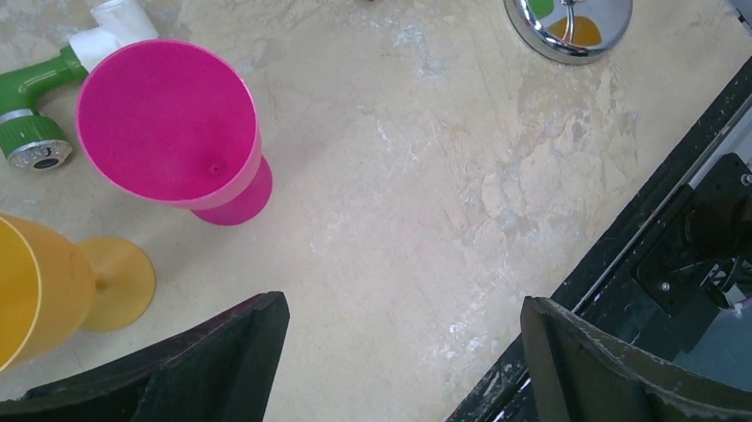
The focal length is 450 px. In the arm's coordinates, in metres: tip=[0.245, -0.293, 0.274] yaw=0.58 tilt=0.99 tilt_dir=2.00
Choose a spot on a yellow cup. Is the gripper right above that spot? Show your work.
Yellow cup: pixel (61, 284)
Where the gripper would land: (348, 293)
Offset right in the image ≈ -0.151 m
Offset up in the image ≈ 0.006 m
Image right, in the arm's axes = (cos(yaw), sin(yaw)) = (cos(0.58), sin(0.58)) = (0.836, 0.548)
Image up, in the arm's axes = (-sin(yaw), cos(yaw)) = (-0.548, 0.836)
Move = offset right × image right + offset up × image up = -0.151 × (0.836, 0.548) + 0.006 × (-0.548, 0.836) = (-0.130, -0.078) m
Goal = tip + move = (0.245, -0.293) + (-0.130, -0.078) = (0.115, -0.371) m
Length of the move = √((-0.130)² + (-0.078)²) = 0.152 m
Lined up (within 0.02 m)? 0.152 ≥ 0.02, so no
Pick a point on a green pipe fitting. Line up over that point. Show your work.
Green pipe fitting: pixel (36, 149)
Where the gripper would land: (348, 293)
Offset right in the image ≈ -0.227 m
Offset up in the image ≈ 0.103 m
Image right, in the arm's axes = (cos(yaw), sin(yaw)) = (cos(0.58), sin(0.58)) = (0.836, 0.548)
Image up, in the arm's axes = (-sin(yaw), cos(yaw)) = (-0.548, 0.836)
Move = offset right × image right + offset up × image up = -0.227 × (0.836, 0.548) + 0.103 × (-0.548, 0.836) = (-0.246, -0.038) m
Goal = tip + move = (0.245, -0.293) + (-0.246, -0.038) = (-0.001, -0.331) m
Length of the move = √((-0.246)² + (-0.038)²) = 0.249 m
Lined up before the move (within 0.02 m)? 0.249 ≥ 0.02, so no
